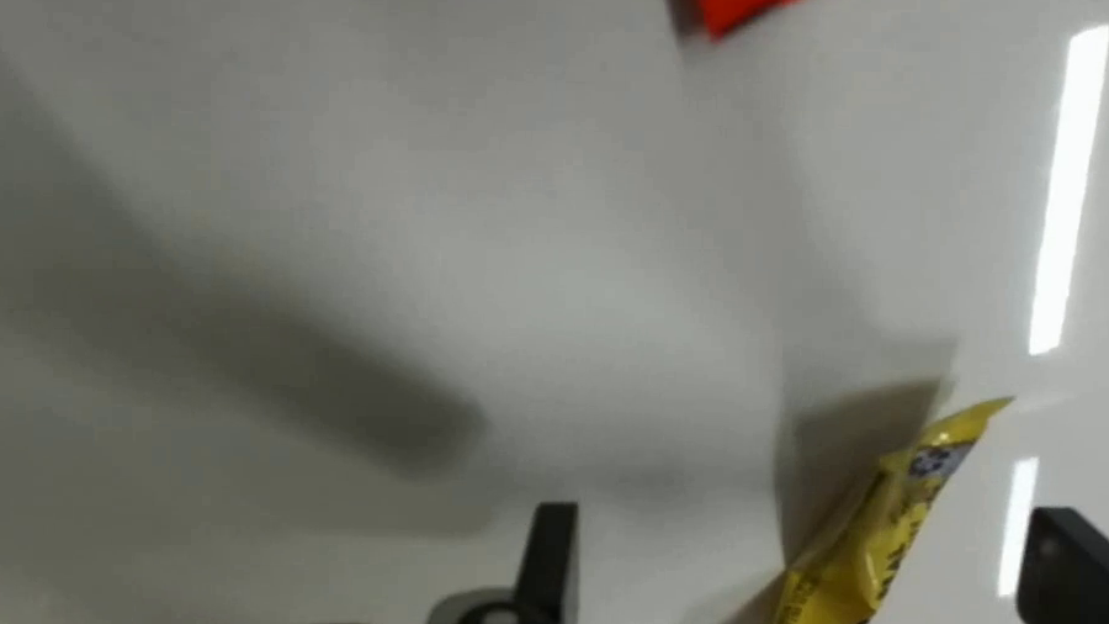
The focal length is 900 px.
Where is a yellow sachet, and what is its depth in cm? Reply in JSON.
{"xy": [871, 549], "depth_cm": 19.1}
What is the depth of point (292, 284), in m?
0.13
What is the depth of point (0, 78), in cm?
10.3
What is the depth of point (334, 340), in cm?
13.9
